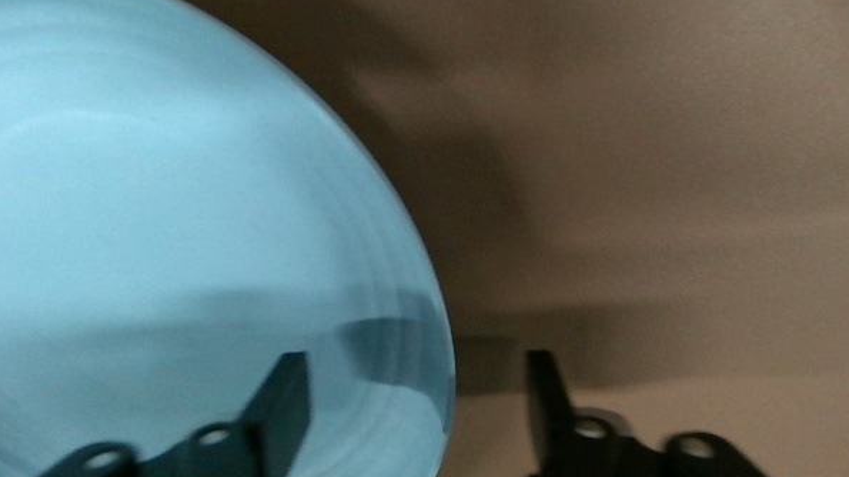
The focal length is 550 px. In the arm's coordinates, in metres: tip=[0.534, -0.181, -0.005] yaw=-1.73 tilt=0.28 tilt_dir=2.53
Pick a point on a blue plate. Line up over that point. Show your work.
Blue plate: at (199, 226)
Where the gripper would land: (418, 371)
Error right in the picture ≈ -0.060 m
Error up in the picture ≈ 0.046 m
Picture right, in the arm's axes = (cos(yaw), sin(yaw)) = (cos(-1.73), sin(-1.73)) = (-0.159, -0.987)
Picture up, in the arm's axes = (-sin(yaw), cos(yaw)) = (0.987, -0.159)
Move = error right × picture right + error up × picture up = -0.060 × (-0.159, -0.987) + 0.046 × (0.987, -0.159) = (0.055, 0.052) m
New position = tip + move = (0.534, -0.181) + (0.055, 0.052) = (0.589, -0.129) m
Distance to move = √(0.055² + 0.052²) = 0.076 m
Lined up to begin with (within 0.02 m)? 0.076 ≥ 0.02, so no
